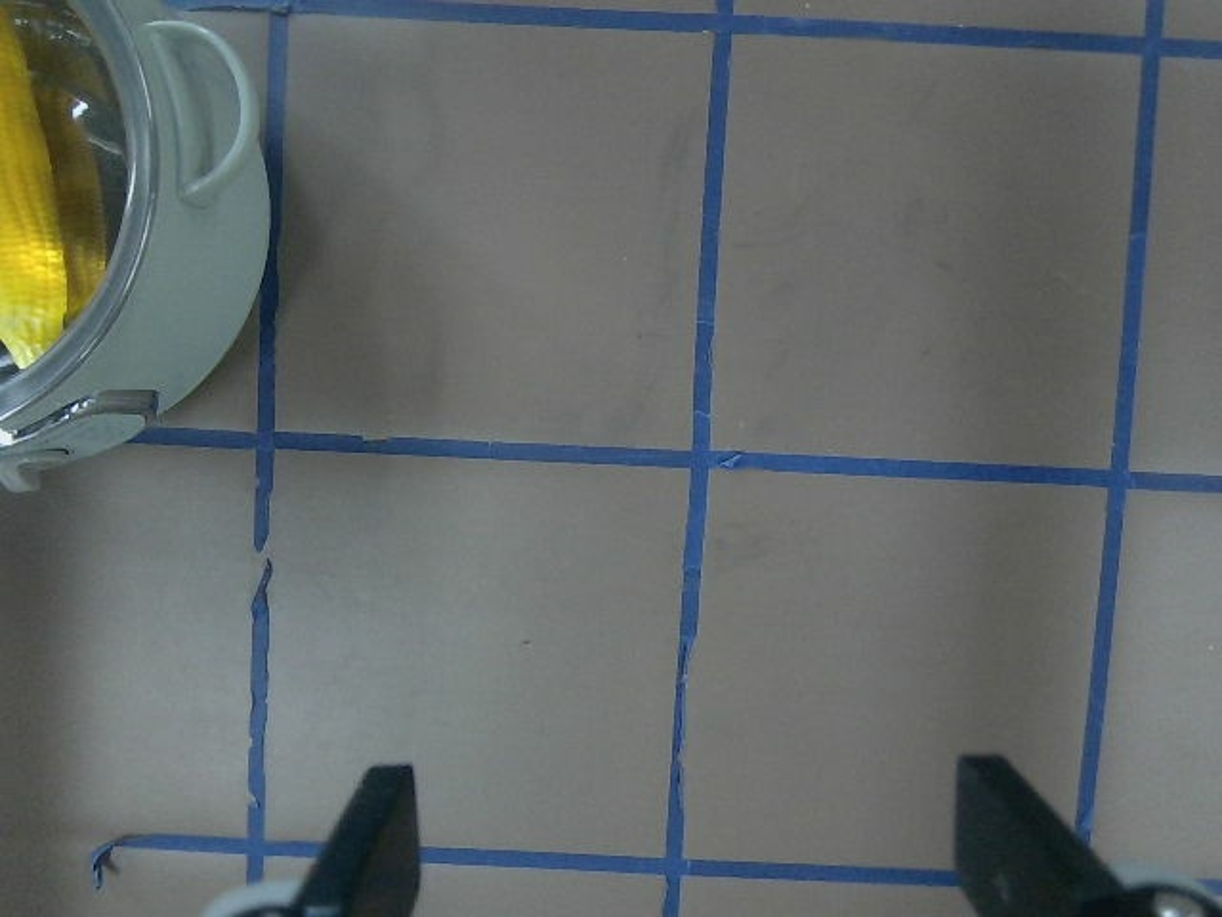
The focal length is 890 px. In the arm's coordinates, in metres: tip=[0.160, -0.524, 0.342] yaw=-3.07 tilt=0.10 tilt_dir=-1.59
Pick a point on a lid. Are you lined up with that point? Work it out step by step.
Lid: pixel (65, 182)
Going straight down, the gripper lands at: (637, 559)
Gap right in the picture ≈ -0.279 m
Gap up in the picture ≈ 0.198 m
Picture right, in the arm's axes = (cos(yaw), sin(yaw)) = (cos(-3.07), sin(-3.07)) = (-0.997, -0.072)
Picture up, in the arm's axes = (-sin(yaw), cos(yaw)) = (0.072, -0.997)
Move = gap right × picture right + gap up × picture up = -0.279 × (-0.997, -0.072) + 0.198 × (0.072, -0.997) = (0.292, -0.177) m
Goal = tip + move = (0.160, -0.524) + (0.292, -0.177) = (0.452, -0.701) m
Distance to move = √(0.292² + (-0.177)²) = 0.341 m
Lined up (within 0.02 m)? 0.341 ≥ 0.02, so no
